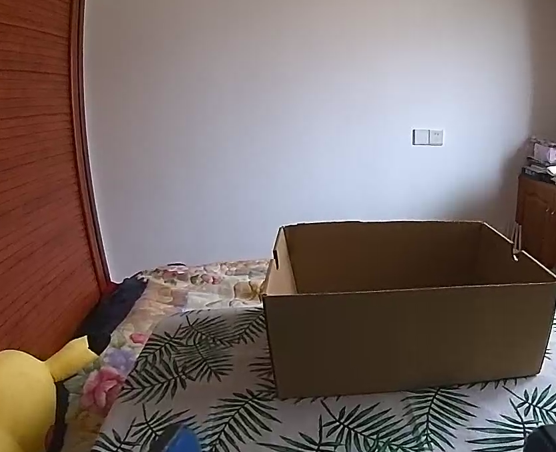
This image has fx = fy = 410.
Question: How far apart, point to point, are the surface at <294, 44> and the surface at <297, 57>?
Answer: 0.08m

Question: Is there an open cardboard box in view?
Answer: Yes

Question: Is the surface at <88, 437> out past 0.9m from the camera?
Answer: No

